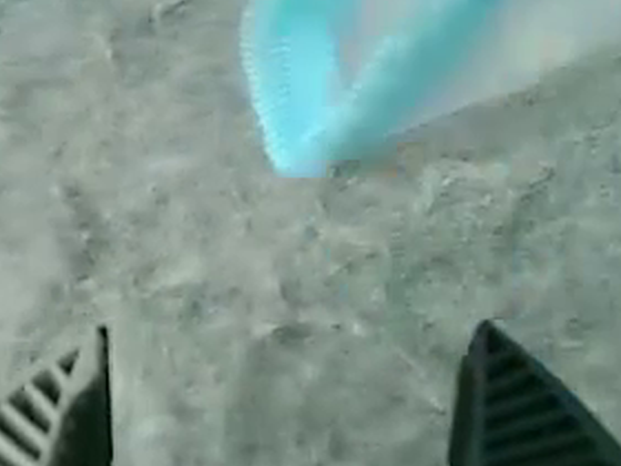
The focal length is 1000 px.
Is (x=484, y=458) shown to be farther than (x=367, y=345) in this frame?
No

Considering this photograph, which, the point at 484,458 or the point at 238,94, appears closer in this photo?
the point at 484,458

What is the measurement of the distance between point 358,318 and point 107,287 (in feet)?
0.203

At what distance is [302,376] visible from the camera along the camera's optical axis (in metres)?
0.217

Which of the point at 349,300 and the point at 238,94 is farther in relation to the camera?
the point at 238,94

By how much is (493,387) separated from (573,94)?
0.139m

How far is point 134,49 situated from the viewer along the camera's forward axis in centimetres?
28.1

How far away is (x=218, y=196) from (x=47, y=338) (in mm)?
54

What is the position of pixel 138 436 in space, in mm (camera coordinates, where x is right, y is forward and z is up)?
(-37, 217, -44)

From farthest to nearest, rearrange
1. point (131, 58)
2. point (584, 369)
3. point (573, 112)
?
point (131, 58) → point (573, 112) → point (584, 369)

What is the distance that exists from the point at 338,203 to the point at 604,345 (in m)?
0.067

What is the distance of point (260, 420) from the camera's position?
0.700 feet

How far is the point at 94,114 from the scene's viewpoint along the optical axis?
0.887ft

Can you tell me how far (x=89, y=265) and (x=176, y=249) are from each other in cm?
2.2

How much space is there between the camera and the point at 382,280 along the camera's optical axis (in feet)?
0.740

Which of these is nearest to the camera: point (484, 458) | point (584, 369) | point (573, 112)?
point (484, 458)

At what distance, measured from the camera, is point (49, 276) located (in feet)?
0.801

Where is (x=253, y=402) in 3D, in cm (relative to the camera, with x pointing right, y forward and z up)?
(-1.2, 21.6, -3.6)

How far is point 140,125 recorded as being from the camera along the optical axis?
265mm

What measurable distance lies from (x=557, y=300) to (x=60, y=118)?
5.55 inches

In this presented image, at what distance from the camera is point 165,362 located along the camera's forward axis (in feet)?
0.739

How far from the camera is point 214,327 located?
0.747ft

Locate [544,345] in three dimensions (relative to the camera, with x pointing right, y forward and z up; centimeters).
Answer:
(4.7, 21.1, -2.3)
